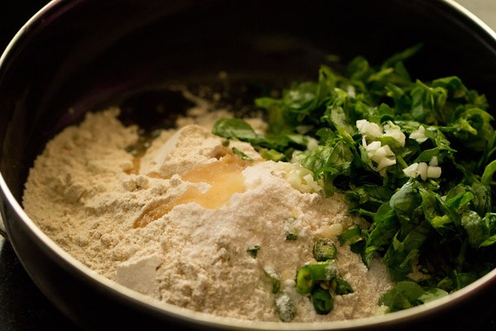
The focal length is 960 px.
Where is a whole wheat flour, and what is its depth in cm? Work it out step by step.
Location: (194, 220)
Endpoints: (33, 168), (390, 285)
Apparent span = √((390 - 33)² + (285 - 168)²) = 376 px
Physical span ≈ 15.0 cm
Distance from the camera = focal length × physical span / apparent span = 960 × 15.0 / 376 = 38.3 cm
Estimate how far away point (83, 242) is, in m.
0.39
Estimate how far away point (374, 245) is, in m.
0.38
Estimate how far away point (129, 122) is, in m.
0.47
